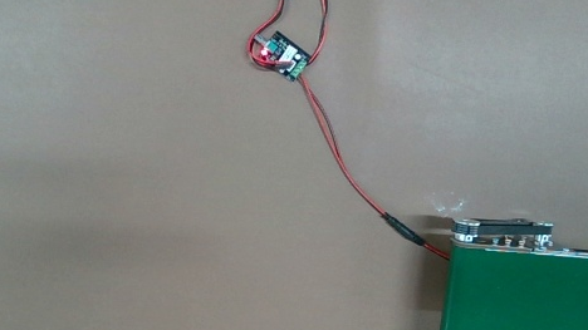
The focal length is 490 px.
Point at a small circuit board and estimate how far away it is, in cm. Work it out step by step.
Pixel: (283, 52)
Endpoints: (268, 42), (302, 70)
Size in pixels = sqrt((302 - 268)^2 + (70 - 42)^2) = 44 px
True size: about 4.9 cm
Depth = focal length * true size / size in pixels = 490 * 4.9 / 44 = 54.6 cm
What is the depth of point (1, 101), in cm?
55.5
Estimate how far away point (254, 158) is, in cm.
56.6
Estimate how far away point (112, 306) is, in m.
0.588
